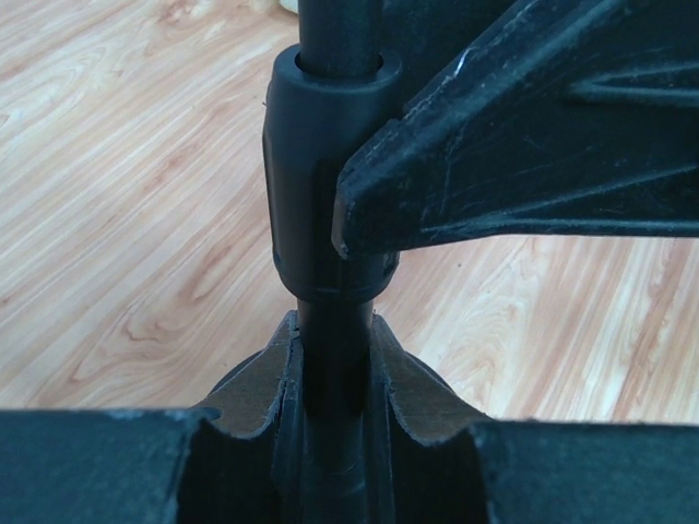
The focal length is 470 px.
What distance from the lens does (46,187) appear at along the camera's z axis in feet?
1.060

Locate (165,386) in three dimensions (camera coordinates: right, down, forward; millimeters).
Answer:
(-114, 77, 289)

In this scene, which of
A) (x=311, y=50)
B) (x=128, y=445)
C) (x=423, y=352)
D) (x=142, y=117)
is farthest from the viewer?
(x=142, y=117)

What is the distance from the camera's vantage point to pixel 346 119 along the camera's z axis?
0.070 m

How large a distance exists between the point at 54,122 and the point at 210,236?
147mm

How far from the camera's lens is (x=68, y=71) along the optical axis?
364mm

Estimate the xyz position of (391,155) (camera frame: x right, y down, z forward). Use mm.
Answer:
(6, -14, 64)

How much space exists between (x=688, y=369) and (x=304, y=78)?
0.434 metres

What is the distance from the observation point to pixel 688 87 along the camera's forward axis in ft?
0.220

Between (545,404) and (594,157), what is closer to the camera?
(594,157)

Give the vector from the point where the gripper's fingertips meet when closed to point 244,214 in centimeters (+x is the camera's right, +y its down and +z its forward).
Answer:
(-7.4, -5.4, 19.9)

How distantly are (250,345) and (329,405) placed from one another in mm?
205

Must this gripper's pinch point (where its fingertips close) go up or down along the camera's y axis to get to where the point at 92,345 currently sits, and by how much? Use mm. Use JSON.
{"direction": "down", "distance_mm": 33}

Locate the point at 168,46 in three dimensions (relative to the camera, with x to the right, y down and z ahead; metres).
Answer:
(-0.153, -0.183, 0.396)

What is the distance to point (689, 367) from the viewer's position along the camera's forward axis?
0.381 meters

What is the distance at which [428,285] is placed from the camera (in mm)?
359

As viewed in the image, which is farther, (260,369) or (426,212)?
(260,369)

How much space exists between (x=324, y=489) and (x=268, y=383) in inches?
2.19

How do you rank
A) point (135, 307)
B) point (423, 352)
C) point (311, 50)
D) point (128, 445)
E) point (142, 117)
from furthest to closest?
1. point (142, 117)
2. point (423, 352)
3. point (135, 307)
4. point (311, 50)
5. point (128, 445)

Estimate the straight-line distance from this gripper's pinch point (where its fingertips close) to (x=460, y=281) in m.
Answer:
0.235

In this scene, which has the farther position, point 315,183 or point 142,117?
point 142,117

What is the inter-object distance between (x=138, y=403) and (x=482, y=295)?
0.827 ft

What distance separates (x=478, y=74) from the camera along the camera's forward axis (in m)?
0.061

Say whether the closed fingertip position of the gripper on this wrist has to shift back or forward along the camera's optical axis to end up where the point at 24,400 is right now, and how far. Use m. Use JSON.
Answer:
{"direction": "forward", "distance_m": 0.120}

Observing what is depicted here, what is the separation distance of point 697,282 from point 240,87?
0.433m

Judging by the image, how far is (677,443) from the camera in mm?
34

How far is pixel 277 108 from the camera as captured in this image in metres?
0.073
